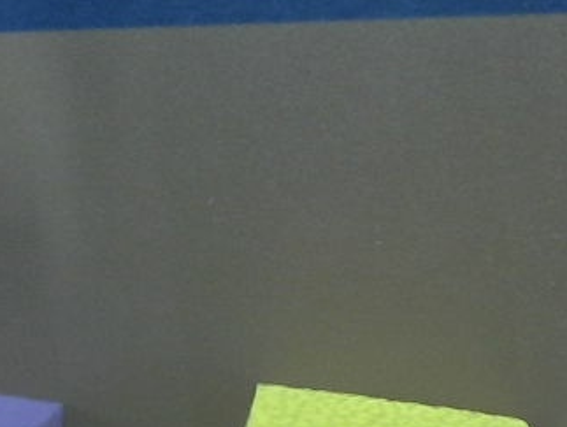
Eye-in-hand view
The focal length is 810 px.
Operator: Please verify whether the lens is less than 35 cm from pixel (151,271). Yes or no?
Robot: yes
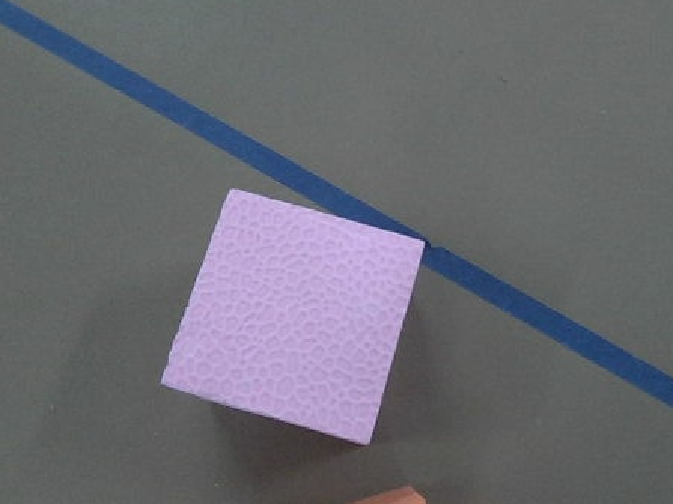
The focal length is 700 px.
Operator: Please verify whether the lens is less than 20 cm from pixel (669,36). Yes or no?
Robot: no
